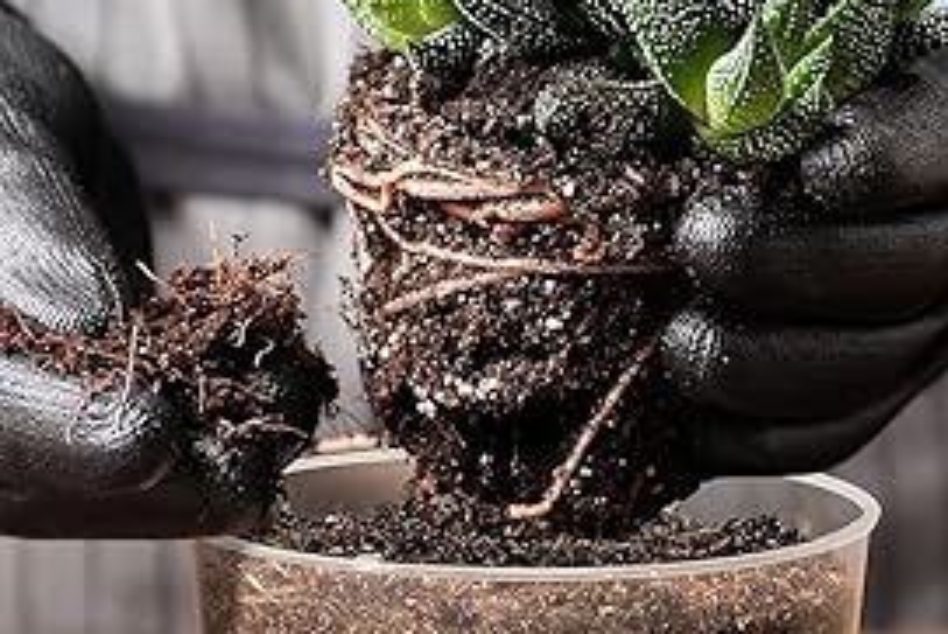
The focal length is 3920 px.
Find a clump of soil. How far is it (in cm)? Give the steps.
Location: (519, 288)
Edge pixels: (397, 57), (603, 534)
Size in the image = sqrt((603 - 397)^2 + (534 - 57)^2) = 520 px
Physical size ≈ 10.5 cm
Depth = focal length * physical size / size in the image = 3920 * 10.5 / 520 = 79.2 cm
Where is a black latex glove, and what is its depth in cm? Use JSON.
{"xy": [876, 257], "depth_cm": 82.0}
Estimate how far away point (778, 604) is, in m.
0.796
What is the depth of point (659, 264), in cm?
79.0
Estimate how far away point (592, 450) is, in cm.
81.1
